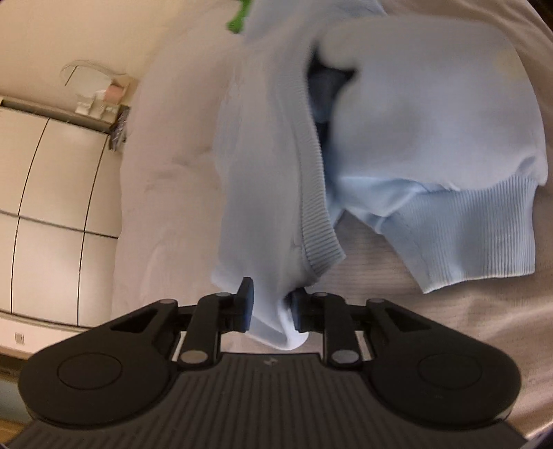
line length the surface at (338, 286) to the surface at (65, 261):
71 inches
distance from camera to the surface at (338, 286):
6 inches
the surface at (85, 231) z distance from camera:
54 inches
far object the surface at (467, 240) vs the surface at (65, 261):
The surface at (65, 261)
